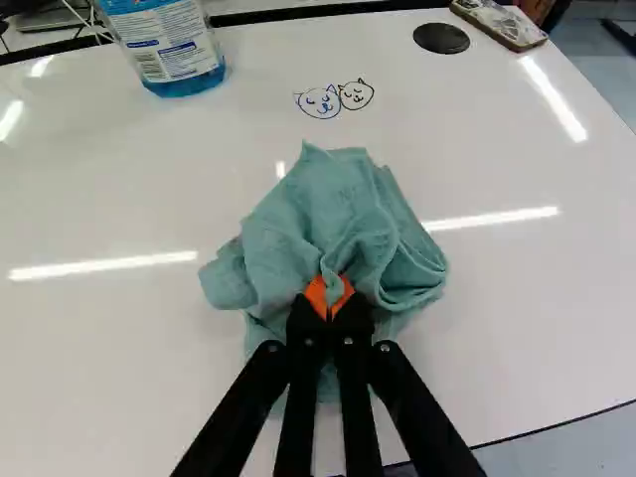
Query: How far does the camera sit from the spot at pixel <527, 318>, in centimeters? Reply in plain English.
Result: Looking through the camera, the spot at pixel <527, 318> is about 20.4 centimeters away.
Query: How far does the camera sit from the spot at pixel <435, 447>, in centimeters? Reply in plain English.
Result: Looking through the camera, the spot at pixel <435, 447> is about 8.1 centimeters away.
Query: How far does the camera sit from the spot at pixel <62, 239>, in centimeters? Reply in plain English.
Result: Looking through the camera, the spot at pixel <62, 239> is about 23.5 centimeters away.
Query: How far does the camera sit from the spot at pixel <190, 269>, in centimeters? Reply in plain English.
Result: Looking through the camera, the spot at pixel <190, 269> is about 22.2 centimeters away.
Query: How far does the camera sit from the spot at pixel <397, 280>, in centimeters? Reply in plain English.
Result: Looking through the camera, the spot at pixel <397, 280> is about 15.9 centimeters away.
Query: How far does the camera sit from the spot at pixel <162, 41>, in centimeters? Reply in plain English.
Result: Looking through the camera, the spot at pixel <162, 41> is about 26.2 centimeters away.
